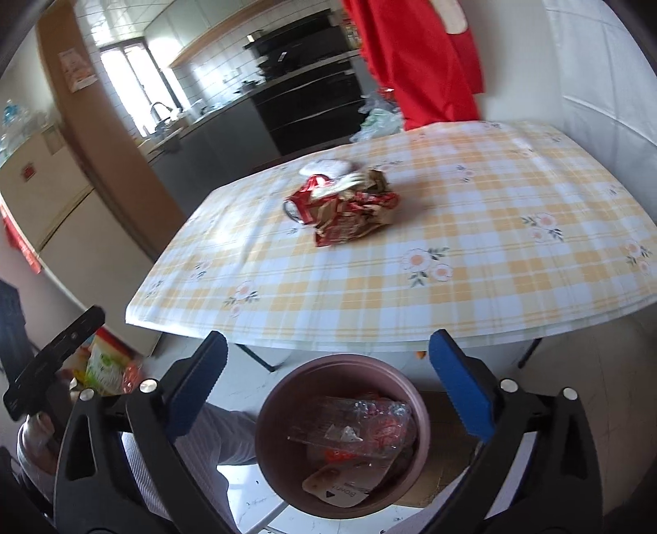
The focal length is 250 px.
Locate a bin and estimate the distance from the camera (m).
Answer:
[343, 431], 0.335 m

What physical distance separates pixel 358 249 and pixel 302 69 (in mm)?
1935

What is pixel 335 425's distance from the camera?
13.94 inches

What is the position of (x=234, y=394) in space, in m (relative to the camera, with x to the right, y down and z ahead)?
(-0.357, 0.493, 0.813)

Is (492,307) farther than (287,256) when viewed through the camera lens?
No

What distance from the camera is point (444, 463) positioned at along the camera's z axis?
0.403 metres

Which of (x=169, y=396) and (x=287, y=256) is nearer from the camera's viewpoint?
(x=169, y=396)

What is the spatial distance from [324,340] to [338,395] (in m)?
0.223

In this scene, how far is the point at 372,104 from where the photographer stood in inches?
53.29

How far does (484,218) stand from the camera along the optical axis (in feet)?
1.022

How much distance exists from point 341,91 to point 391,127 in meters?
0.895

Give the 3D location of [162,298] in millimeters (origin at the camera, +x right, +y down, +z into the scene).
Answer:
(-385, 80, 492)

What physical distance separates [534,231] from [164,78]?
10.944 feet

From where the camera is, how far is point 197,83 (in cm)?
209.1

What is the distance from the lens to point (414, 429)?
316 mm

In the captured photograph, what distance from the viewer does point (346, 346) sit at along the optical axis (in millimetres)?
273

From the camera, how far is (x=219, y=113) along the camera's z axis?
5.964 ft

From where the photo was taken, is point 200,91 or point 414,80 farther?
point 200,91
